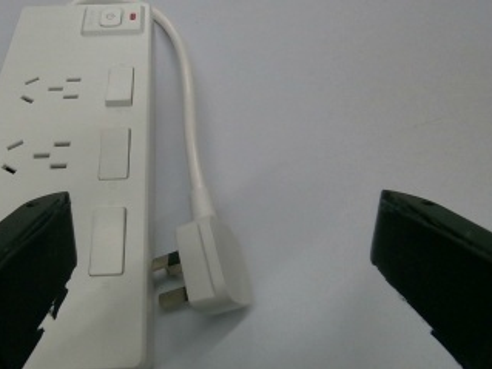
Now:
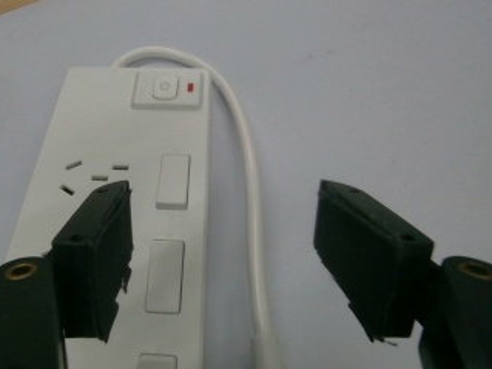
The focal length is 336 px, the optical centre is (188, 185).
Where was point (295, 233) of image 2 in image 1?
[229, 130]
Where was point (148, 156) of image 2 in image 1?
[98, 70]
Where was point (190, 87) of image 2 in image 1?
[132, 16]
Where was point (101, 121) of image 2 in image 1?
[54, 47]
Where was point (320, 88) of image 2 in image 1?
[248, 22]
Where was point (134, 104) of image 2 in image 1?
[84, 31]
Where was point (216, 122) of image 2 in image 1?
[160, 52]
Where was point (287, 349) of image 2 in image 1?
[224, 213]
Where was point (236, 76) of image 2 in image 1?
[176, 16]
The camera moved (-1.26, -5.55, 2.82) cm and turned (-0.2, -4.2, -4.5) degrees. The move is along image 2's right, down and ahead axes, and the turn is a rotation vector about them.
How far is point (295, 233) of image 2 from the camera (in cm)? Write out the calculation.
Same point in image 1: (229, 130)
Lens distortion: small
Without the rotation = (229, 130) rotated by (0.2, 4.2, 4.5) degrees = (259, 133)
Disparity in y = 133 - 233 = -100 px
Pixels from centre = 133 - 185 = -52 px
Depth = (focal length * move down - pixels from centre * move ahead) / disparity = (336 * (-5.55) - (-52) * 2.82) / (-100) = (-1864.8 - (-146.64)) / (-100) = -1718.16 / (-100) = 17.2 cm
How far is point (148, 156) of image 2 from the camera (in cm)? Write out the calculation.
Same point in image 1: (98, 70)
Lens distortion: small
Without the rotation = (98, 70) rotated by (0.2, 4.2, 4.5) degrees = (133, 65)
Disparity in y = 65 - 156 = -91 px
Pixels from centre = 65 - 185 = -120 px
Depth = (focal length * move down - pixels from centre * move ahead) / disparity = (336 * (-5.55) - (-120) * 2.82) / (-91) = (-1864.8 - (-338.4)) / (-91) = -1526.4 / (-91) = 16.8 cm
